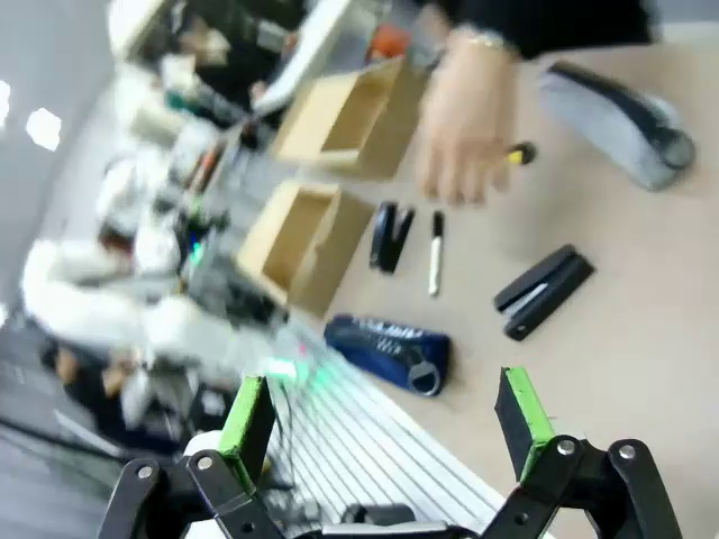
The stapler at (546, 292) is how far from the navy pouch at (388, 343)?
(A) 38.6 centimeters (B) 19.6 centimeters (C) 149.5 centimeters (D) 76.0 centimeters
(B) 19.6 centimeters
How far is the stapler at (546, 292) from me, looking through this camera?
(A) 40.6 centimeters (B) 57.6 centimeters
(A) 40.6 centimeters
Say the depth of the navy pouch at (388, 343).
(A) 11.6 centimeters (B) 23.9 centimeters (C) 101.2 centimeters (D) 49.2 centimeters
(D) 49.2 centimeters
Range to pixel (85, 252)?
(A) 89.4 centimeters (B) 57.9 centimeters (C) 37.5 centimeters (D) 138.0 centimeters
(A) 89.4 centimeters
